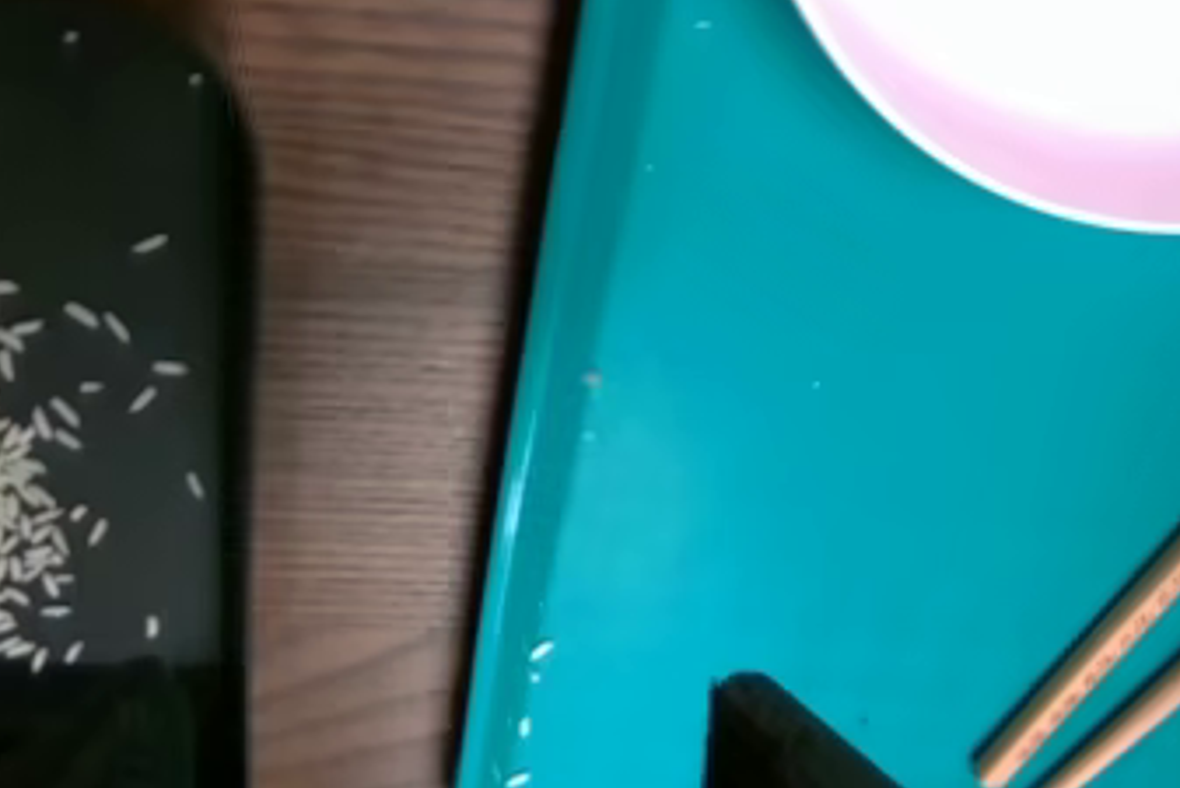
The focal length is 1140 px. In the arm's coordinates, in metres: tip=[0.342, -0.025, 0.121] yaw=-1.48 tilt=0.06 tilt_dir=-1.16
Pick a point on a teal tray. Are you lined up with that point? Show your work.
Teal tray: pixel (894, 397)
Where the gripper would land: (410, 204)
Error right in the image ≈ 0.098 m
Error up in the image ≈ -0.043 m
Image right, in the arm's axes = (cos(yaw), sin(yaw)) = (cos(-1.48), sin(-1.48)) = (0.091, -0.996)
Image up, in the arm's axes = (-sin(yaw), cos(yaw)) = (0.996, 0.091)
Move = error right · image right + error up · image up = 0.098 · (0.091, -0.996) + (-0.043) · (0.996, 0.091) = (-0.034, -0.102) m
New position = tip + move = (0.342, -0.025) + (-0.034, -0.102) = (0.308, -0.127) m
Length of the move = √((-0.034)² + (-0.102)²) = 0.108 m
Lined up (within 0.02 m)? 0.108 ≥ 0.02, so no
